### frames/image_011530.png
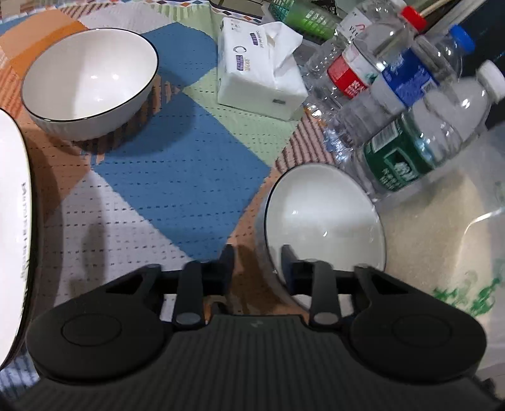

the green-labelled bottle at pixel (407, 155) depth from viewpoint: 6.9 inches
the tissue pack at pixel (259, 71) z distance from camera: 8.4 inches
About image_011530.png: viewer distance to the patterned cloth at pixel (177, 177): 7.3 inches
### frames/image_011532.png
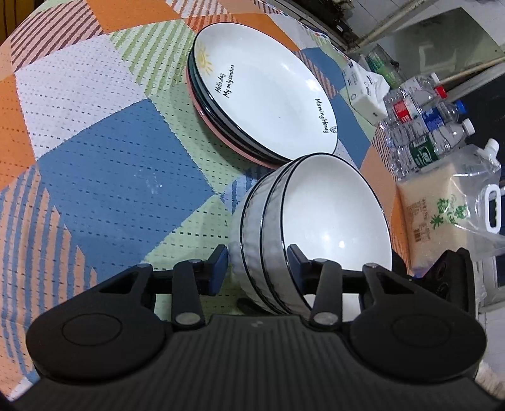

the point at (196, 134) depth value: 8.5 inches
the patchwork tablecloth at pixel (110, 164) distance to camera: 6.3 inches
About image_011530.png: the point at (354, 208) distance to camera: 7.4 inches
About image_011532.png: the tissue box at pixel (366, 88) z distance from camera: 16.6 inches
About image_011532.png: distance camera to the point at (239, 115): 8.8 inches
